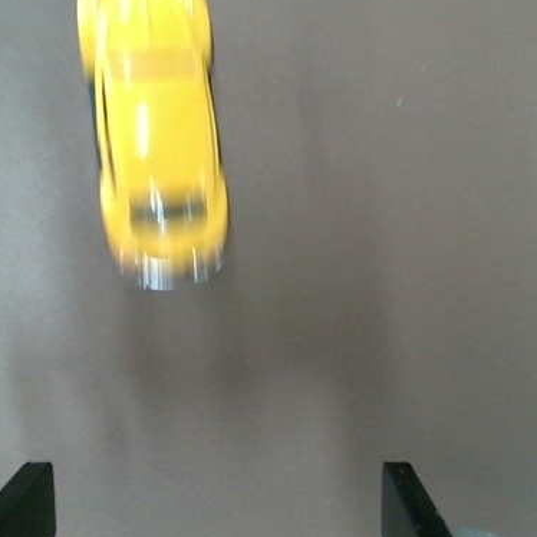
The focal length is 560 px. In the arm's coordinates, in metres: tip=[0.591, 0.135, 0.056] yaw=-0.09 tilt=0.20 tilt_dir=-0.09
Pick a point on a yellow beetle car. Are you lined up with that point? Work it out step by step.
Yellow beetle car: at (142, 19)
Spot straight below the gripper: (199, 403)
Error right in the image ~ -0.016 m
Error up in the image ~ 0.138 m
Image right, in the arm's axes = (cos(yaw), sin(yaw)) = (cos(-0.09), sin(-0.09)) = (0.996, -0.090)
Image up, in the arm's axes = (-sin(yaw), cos(yaw)) = (0.090, 0.996)
Move = error right * image right + error up * image up = -0.016 * (0.996, -0.090) + 0.138 * (0.090, 0.996) = (-0.004, 0.139) m
New position = tip + move = (0.591, 0.135) + (-0.004, 0.139) = (0.587, 0.274) m
Length of the move = sqrt((-0.004)**2 + 0.139**2) = 0.139 m
Lined up (within 0.02 m)? 0.139 >= 0.02, so no
